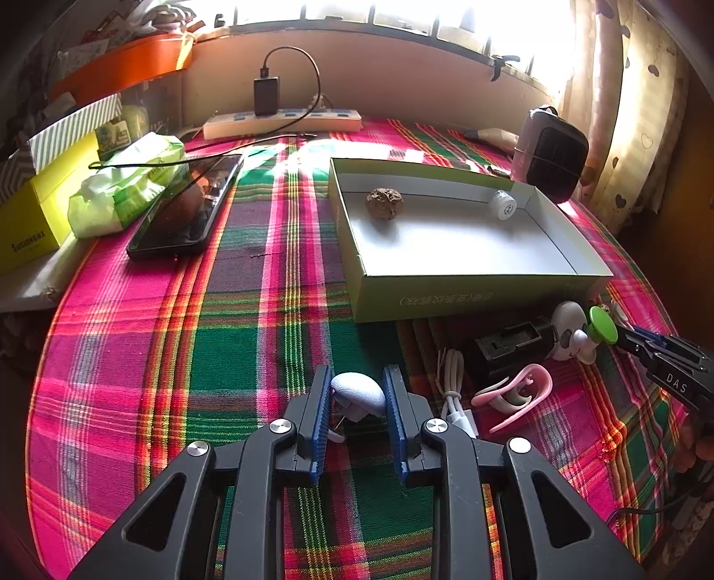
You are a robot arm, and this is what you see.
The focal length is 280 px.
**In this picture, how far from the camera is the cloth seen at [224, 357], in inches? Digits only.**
5.1

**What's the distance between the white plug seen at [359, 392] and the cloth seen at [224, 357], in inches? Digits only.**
2.9

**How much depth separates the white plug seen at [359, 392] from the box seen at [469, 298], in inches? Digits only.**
1.7

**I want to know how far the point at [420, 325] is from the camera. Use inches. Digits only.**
6.1

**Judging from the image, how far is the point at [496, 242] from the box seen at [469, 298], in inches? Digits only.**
4.2

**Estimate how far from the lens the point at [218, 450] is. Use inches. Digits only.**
2.6

